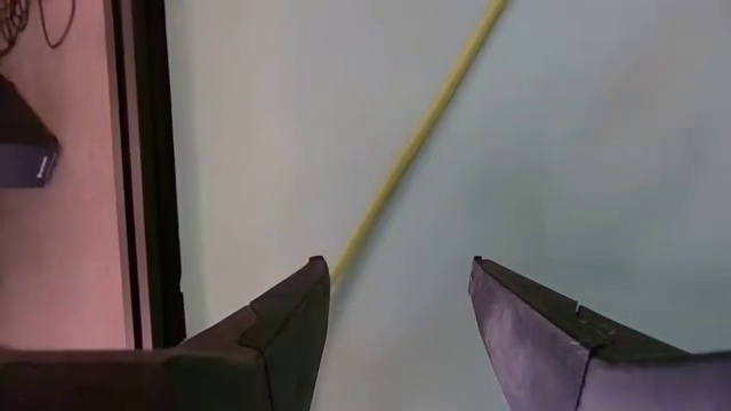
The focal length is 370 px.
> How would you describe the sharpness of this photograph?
Somewhat soft and slightly blurry
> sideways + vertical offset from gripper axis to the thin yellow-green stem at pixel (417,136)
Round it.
Move 0.01 m right and 0.04 m up.
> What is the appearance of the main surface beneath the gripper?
It is a smooth, plain surface of a pale bluish-grey colour.
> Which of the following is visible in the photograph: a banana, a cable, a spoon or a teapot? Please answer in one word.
Cable
